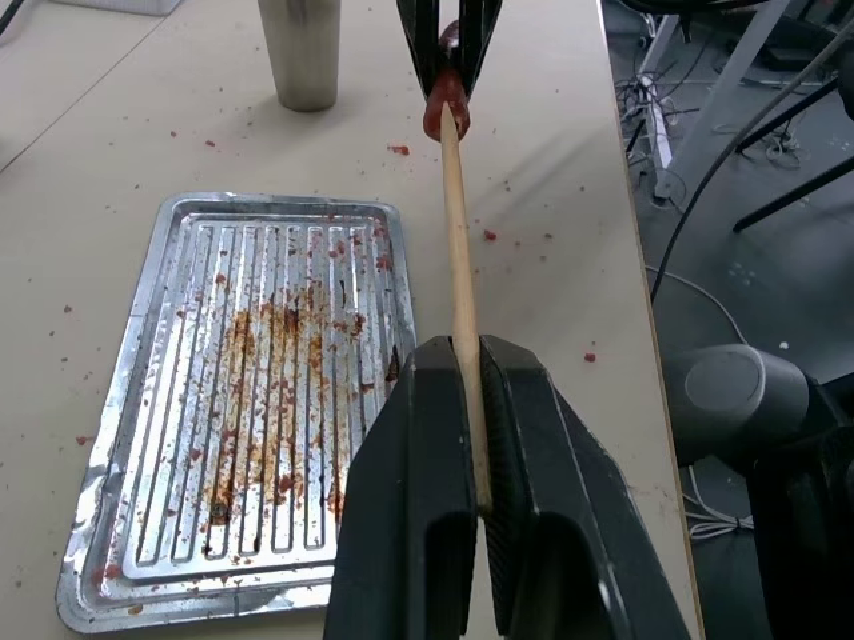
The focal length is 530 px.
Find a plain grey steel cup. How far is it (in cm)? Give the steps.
Position in the image: (300, 55)
Endpoints: (268, 56), (338, 56)
Apparent size = 338 - 268 = 70 px
Physical size ≈ 5.1 cm
Distance from the camera = focal length × physical size / apparent size = 530 × 5.1 / 70 = 38.6 cm
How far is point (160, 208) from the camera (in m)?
0.313
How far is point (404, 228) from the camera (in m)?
0.327
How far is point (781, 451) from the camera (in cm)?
38.9
